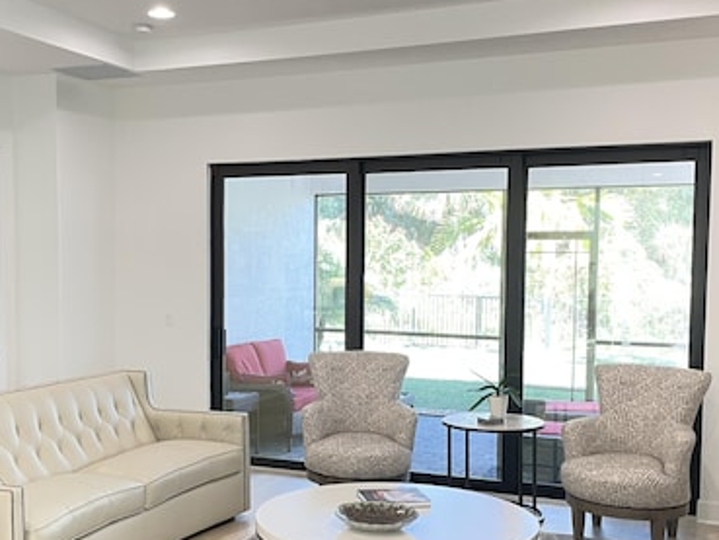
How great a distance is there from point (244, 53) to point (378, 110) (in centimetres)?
100

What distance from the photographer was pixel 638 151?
546 cm

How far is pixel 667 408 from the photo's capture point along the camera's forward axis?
16.0 ft

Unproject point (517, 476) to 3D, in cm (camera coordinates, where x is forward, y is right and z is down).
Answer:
(569, 103, 136)

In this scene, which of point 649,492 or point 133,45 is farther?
point 133,45

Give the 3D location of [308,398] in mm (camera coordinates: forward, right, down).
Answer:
(6269, -378, 950)

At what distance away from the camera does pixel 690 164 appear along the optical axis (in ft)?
17.6

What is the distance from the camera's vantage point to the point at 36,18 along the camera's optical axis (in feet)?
16.5

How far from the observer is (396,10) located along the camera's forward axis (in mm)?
5276

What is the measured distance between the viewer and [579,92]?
18.0ft

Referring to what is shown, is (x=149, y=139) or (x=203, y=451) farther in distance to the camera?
(x=149, y=139)

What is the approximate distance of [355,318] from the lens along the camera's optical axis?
242 inches

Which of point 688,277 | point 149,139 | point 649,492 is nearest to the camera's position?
point 649,492

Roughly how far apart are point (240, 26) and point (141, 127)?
1505mm

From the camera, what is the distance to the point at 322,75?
6098mm

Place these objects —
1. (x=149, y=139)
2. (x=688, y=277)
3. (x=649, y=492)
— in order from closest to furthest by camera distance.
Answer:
1. (x=649, y=492)
2. (x=688, y=277)
3. (x=149, y=139)

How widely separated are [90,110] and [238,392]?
96.4 inches

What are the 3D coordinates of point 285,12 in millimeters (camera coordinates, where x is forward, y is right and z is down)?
(5256, -460, -1577)

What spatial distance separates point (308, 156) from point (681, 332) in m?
2.72

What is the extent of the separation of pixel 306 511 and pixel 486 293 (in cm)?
250

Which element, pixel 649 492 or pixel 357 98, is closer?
pixel 649 492

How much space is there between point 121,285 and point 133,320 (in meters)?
0.30

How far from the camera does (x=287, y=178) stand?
6352 millimetres
